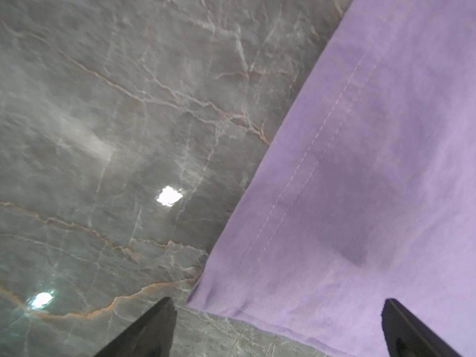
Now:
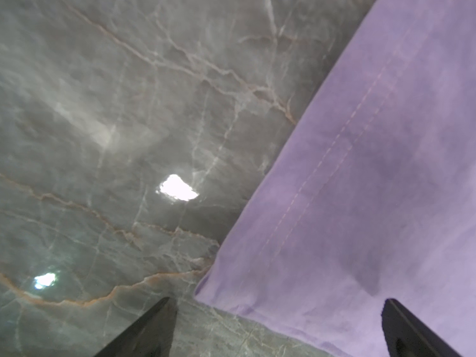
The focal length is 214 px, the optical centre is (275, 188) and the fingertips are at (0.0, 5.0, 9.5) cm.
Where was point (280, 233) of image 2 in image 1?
[261, 241]
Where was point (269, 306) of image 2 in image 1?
[256, 307]
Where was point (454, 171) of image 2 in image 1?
[409, 178]
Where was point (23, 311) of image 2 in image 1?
[31, 325]
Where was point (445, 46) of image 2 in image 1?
[392, 73]
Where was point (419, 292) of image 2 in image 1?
[392, 287]
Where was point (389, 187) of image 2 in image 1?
[354, 195]
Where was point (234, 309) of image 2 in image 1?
[224, 311]
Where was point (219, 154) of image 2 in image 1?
[204, 174]
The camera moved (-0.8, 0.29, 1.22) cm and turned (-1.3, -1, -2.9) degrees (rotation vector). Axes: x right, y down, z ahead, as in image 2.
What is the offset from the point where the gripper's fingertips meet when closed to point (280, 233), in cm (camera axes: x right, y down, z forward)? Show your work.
In image 1: (261, 241)
Lens distortion: small
Corrected for the turn = (261, 241) rotated by (1.3, 1, 2.9) degrees = (262, 235)
Disparity in x = 262 - 280 = -18 px
Pixels from centre = 262 - 275 = -13 px
Depth = (focal length × move right - pixels from centre × move ahead) / disparity = (214 × (-0.8) - (-13) × 1.22) / (-18) = (-171.2 - (-15.86)) / (-18) = -155.34 / (-18) = 8.6 cm
Right of the camera = (x - centre x) × depth / focal length = (280 - 275) × 8.6 / 214 = 0.2 cm
Down from the camera = (y - centre y) × depth / focal length = (233 - 188) × 8.6 / 214 = 1.8 cm
From the fingertips = (right, down, depth) - fingertips = (0.2, 1.8, 8.6) - (0.0, 5.0, 9.5) = (0.2, -3.2, -0.9) cm
Would closing now pinch that exact spot? no
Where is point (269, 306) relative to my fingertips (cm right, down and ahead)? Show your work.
In image 1: (256, 307)
Lens distortion: small
Corrected for the turn = (256, 307) rotated by (1.3, 1, 2.9) degrees = (254, 300)
Disparity in x = 254 - 269 = -15 px
Pixels from centre = 254 - 275 = -21 px
Depth = (focal length × move right - pixels from centre × move ahead) / disparity = (214 × (-0.8) - (-21) × 1.22) / (-15) = (-171.2 - (-25.62)) / (-15) = -145.58 / (-15) = 9.7 cm
Right of the camera ≈ -0.3 cm
Down from the camera ≈ 5.0 cm
From the fingertips = (right, down, depth) - fingertips = (-0.3, 5.0, 9.7) - (0.0, 5.0, 9.5) = (-0.3, 0.0, 0.2) cm
Would closing now pinch that exact spot? yes
